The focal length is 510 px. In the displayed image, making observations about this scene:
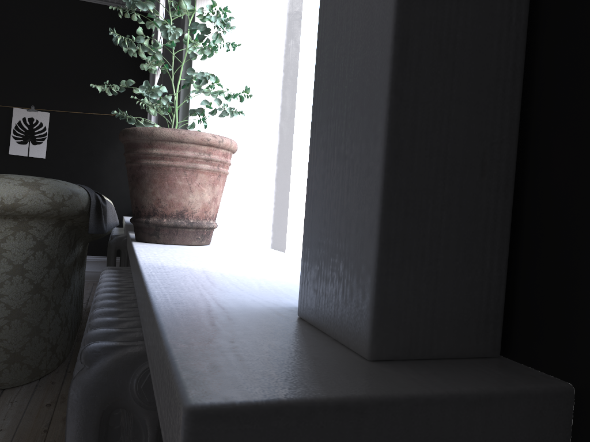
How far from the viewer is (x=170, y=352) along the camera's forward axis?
1.33 feet

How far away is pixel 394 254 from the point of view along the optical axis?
1.38 feet

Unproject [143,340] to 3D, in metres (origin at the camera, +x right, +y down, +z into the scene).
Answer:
(-0.23, 0.17, 0.78)

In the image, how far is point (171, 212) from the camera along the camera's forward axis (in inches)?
60.2

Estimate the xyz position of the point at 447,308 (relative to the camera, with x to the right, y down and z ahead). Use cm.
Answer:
(13, 7, 44)

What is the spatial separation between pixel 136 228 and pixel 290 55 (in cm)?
102

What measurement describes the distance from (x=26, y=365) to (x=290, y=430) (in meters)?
2.93

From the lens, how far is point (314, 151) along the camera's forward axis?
561mm

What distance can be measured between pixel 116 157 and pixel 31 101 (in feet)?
3.84

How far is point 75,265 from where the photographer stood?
3340 mm

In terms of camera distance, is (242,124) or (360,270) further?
(242,124)

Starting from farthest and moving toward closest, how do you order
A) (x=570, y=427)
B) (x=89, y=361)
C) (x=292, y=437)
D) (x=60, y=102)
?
1. (x=60, y=102)
2. (x=89, y=361)
3. (x=570, y=427)
4. (x=292, y=437)

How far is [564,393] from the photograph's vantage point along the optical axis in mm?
389

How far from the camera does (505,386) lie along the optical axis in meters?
0.38

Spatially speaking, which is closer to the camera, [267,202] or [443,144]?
[443,144]

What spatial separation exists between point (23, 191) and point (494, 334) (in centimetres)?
255

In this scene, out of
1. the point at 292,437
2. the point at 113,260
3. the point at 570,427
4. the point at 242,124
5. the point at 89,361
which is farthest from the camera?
the point at 113,260

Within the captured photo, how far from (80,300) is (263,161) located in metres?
2.64

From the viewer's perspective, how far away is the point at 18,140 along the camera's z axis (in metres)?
6.21

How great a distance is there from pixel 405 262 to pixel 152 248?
105 centimetres

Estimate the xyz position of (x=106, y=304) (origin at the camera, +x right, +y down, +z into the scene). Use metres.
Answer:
(-0.40, 0.16, 1.09)

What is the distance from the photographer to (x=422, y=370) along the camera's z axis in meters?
0.40

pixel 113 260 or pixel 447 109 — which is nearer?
pixel 447 109
